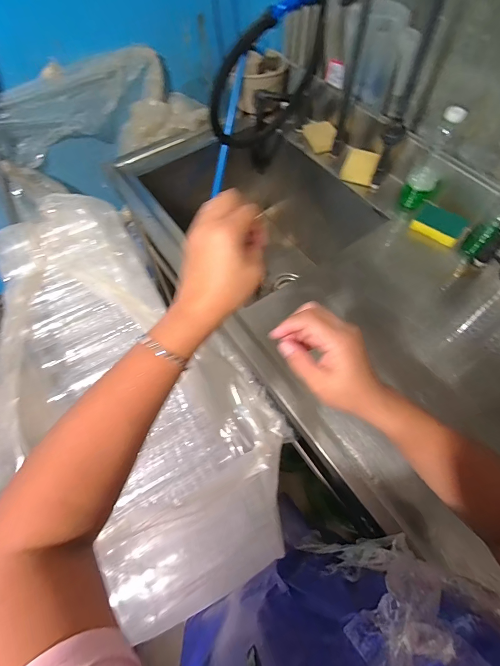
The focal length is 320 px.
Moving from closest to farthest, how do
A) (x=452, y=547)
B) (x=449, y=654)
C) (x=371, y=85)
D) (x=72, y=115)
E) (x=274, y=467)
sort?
1. (x=449, y=654)
2. (x=274, y=467)
3. (x=452, y=547)
4. (x=371, y=85)
5. (x=72, y=115)

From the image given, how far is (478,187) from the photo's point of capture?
0.676 metres

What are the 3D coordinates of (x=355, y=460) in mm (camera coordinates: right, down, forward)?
(172, 208, 528)

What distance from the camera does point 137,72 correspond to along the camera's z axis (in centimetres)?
91.7

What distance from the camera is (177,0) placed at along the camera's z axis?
85.5 cm

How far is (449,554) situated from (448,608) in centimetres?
31.0

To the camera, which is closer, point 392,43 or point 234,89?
point 392,43

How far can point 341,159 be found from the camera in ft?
2.813

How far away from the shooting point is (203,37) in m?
0.925

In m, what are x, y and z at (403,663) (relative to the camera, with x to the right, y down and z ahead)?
(0.092, 0.198, 0.194)

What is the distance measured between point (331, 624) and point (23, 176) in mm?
1189

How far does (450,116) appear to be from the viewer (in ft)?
2.030

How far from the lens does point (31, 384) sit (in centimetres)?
45.9

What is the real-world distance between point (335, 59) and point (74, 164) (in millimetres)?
841

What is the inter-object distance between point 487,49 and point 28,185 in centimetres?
116.7

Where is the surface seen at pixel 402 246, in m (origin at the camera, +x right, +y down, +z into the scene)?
(0.389, -0.219, 0.823)

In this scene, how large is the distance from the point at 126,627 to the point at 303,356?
0.309 m

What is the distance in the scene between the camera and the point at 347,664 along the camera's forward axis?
0.208m

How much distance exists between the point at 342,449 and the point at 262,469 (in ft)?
0.728

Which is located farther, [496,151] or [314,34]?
[314,34]

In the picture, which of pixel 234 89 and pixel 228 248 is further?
pixel 234 89

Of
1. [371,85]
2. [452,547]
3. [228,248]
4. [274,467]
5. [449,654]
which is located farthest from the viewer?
[371,85]

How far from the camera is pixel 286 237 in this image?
1260mm
